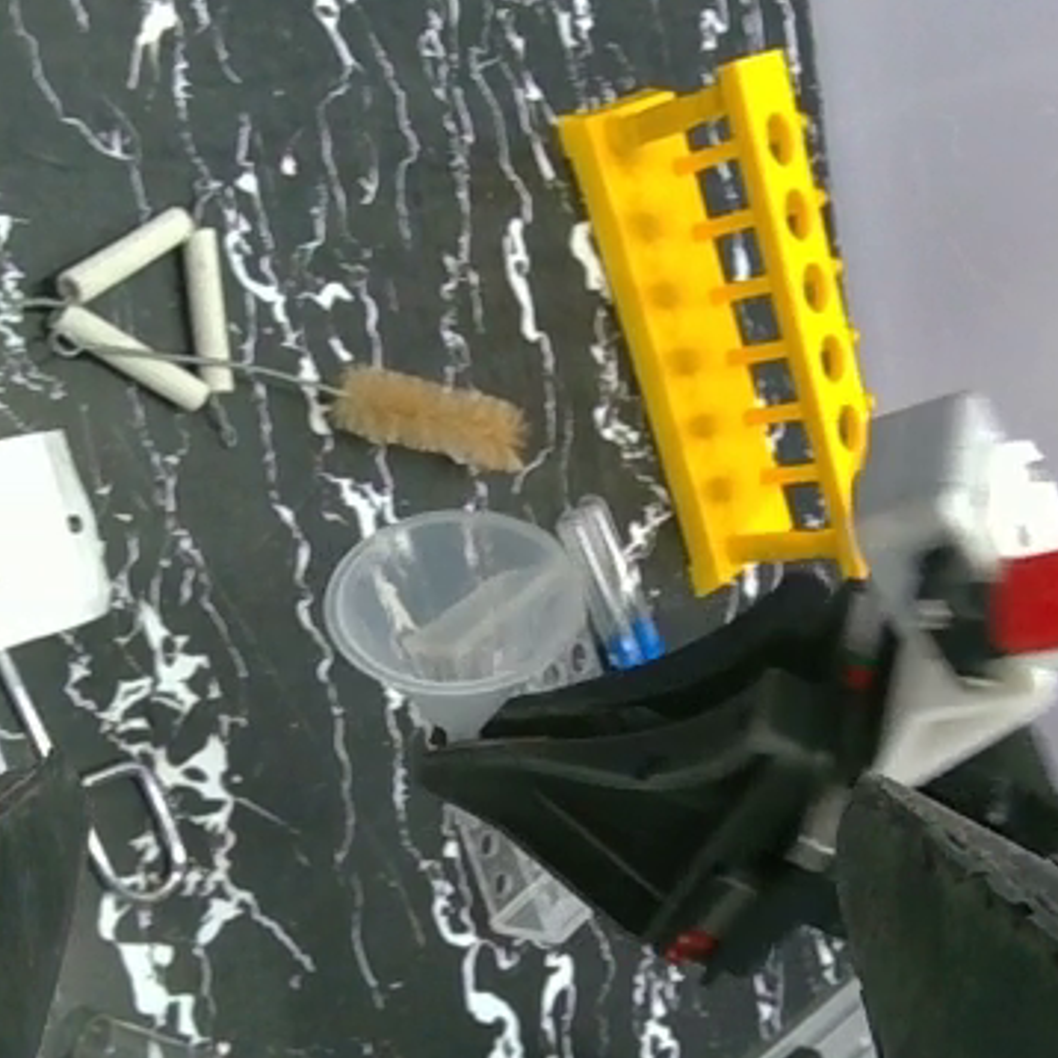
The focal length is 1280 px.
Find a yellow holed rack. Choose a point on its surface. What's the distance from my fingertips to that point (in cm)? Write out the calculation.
Where the fingertips would meet: at (450, 776), depth ≈ 14.9 cm
Yellow holed rack: at (628, 140), depth ≈ 57.5 cm
Ahead = object depth − fingertip depth = 57.5 − 14.9 = 42.6 cm
Right of the fingertips ≈ 7.3 cm
Down from the fingertips ≈ -23.6 cm
Total distance = √(ahead² + right² + down²) = √(42.6² + 7.3² + (-23.6)²) = 49.2 cm
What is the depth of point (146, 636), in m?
0.417
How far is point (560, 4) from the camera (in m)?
0.575
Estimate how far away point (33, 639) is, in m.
0.390
